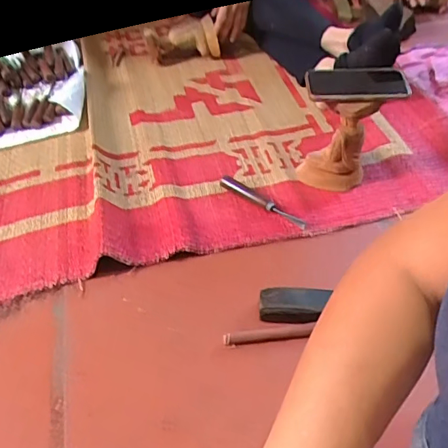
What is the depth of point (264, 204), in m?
0.775
